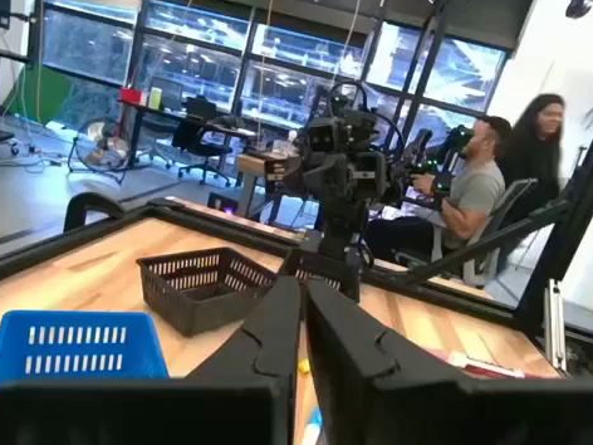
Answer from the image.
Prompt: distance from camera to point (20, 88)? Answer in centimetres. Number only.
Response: 429.0

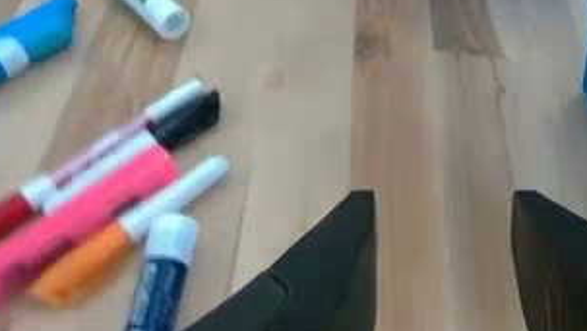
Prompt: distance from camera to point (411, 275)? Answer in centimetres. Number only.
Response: 25.7

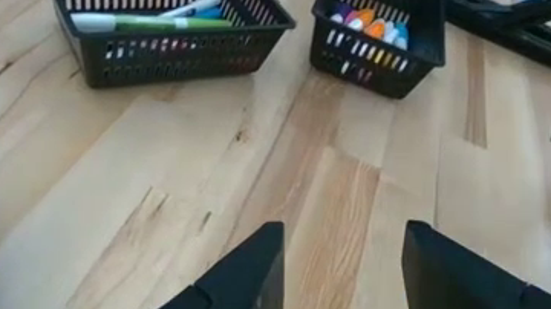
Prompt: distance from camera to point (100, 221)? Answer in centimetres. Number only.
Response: 26.8

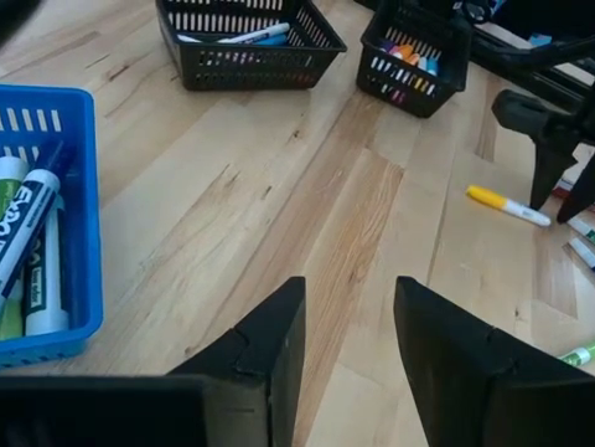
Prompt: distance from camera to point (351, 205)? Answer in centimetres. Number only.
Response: 32.3

